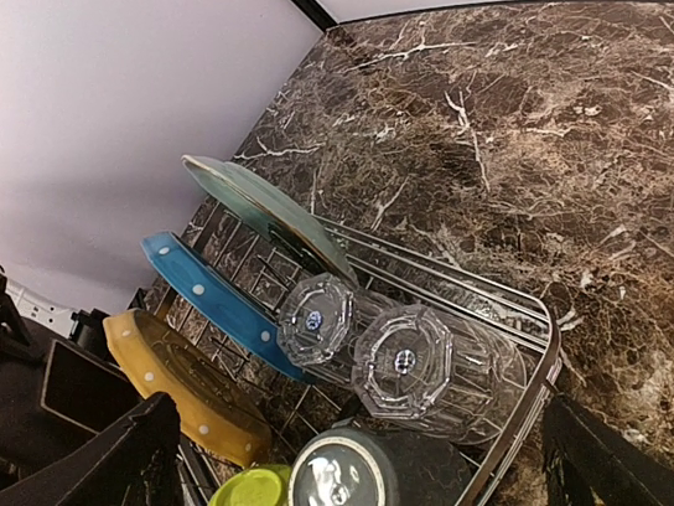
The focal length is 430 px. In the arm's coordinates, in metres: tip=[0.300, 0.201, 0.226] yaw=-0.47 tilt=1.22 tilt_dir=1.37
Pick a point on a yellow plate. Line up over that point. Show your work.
Yellow plate: pixel (161, 362)
Spot straight below the gripper: (509, 449)
Gap right in the picture ~ -0.229 m
Gap up in the picture ~ 0.070 m
Picture right, in the arm's axes = (cos(yaw), sin(yaw)) = (cos(-0.47), sin(-0.47)) = (0.892, -0.453)
Picture up, in the arm's axes = (-sin(yaw), cos(yaw)) = (0.453, 0.892)
Move = gap right * picture right + gap up * picture up = -0.229 * (0.892, -0.453) + 0.070 * (0.453, 0.892) = (-0.173, 0.166) m
New position = tip + move = (0.300, 0.201) + (-0.173, 0.166) = (0.127, 0.367) m
Length of the move = sqrt((-0.173)**2 + 0.166**2) = 0.240 m
Lined up already (within 0.02 m)? 0.240 >= 0.02, so no
